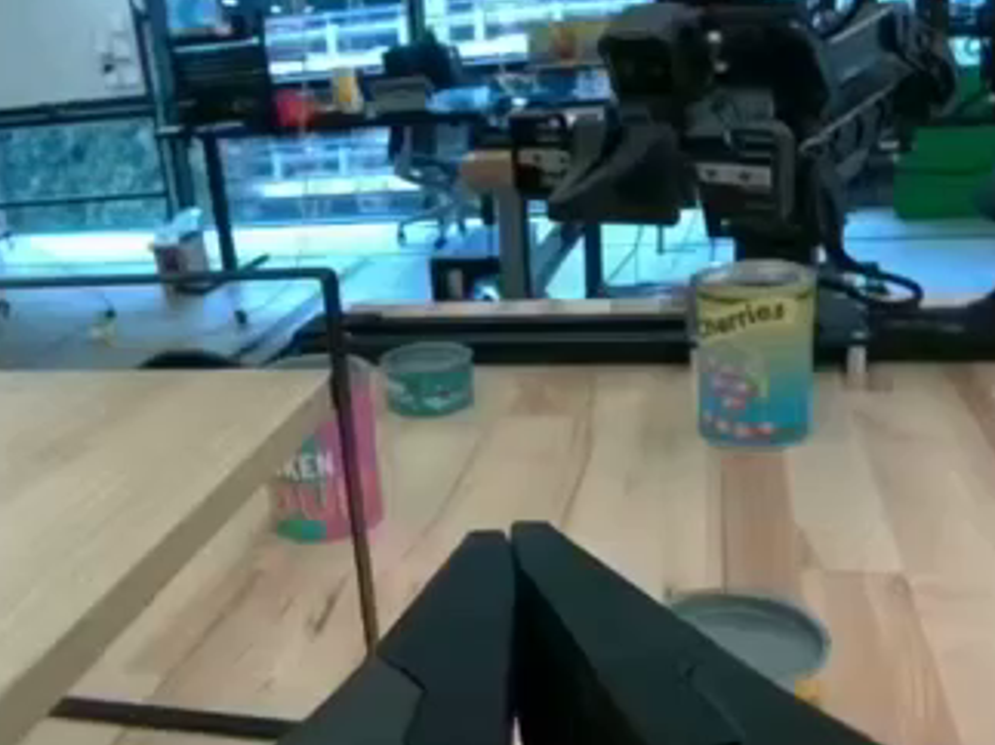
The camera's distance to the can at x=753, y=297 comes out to 56.2 centimetres.
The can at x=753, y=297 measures 6.5 centimetres across.
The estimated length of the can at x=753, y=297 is 10.7 centimetres.
